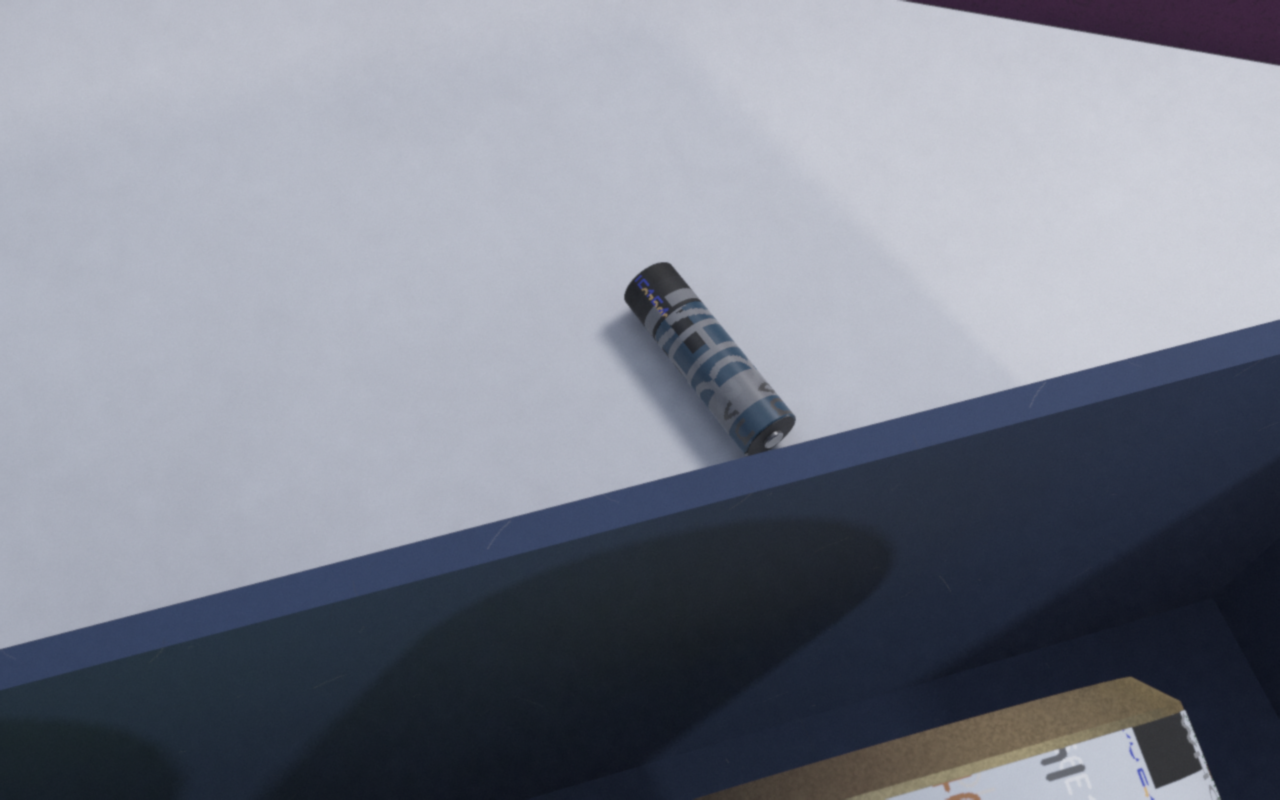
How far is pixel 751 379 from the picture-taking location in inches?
11.35

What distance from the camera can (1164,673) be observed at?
0.268 metres

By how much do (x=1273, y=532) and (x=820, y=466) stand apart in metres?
0.131

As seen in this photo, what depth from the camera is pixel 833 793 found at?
12.2 cm

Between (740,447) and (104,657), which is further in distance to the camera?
(740,447)

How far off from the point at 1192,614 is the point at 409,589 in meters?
0.191

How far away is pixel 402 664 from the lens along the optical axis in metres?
0.171

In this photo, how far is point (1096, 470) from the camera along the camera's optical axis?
0.609 feet

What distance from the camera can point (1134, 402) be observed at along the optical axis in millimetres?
168

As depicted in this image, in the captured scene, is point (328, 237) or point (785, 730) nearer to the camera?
point (785, 730)

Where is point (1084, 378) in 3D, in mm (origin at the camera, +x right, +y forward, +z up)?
(57, 166, 3)

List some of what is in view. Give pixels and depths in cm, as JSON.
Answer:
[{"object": "battery", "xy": [709, 359], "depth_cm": 29.1}]

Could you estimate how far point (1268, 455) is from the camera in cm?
20.3

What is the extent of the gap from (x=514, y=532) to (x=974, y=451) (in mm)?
60

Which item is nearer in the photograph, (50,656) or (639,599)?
(50,656)

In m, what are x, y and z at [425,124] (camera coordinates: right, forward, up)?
(-0.057, 0.342, 0.073)

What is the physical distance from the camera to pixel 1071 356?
310 millimetres

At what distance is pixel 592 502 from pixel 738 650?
2.55 inches
